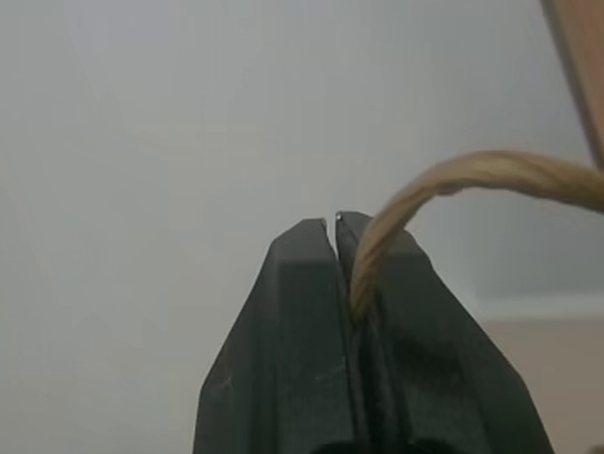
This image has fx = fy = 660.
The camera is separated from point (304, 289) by 7.0 centimeters.
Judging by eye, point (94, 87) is 74.5 centimeters from the camera.
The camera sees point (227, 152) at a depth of 80.6 centimeters.
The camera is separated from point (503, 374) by 6.7 centimeters.
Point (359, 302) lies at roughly 7.0 centimeters from the camera.
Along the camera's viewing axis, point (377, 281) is 7.1 centimeters out.
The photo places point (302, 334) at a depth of 6.5 centimeters.
